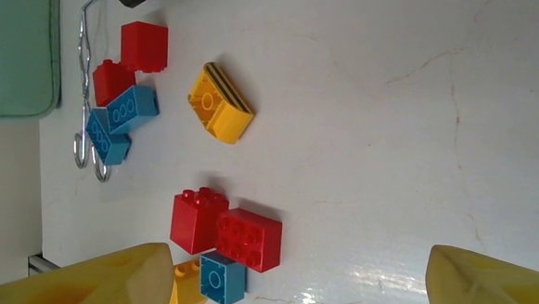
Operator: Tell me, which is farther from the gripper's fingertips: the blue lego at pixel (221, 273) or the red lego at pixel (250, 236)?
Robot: the blue lego
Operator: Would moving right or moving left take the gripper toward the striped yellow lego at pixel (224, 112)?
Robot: left
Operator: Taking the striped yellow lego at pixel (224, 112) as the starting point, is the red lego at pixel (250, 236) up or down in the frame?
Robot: down
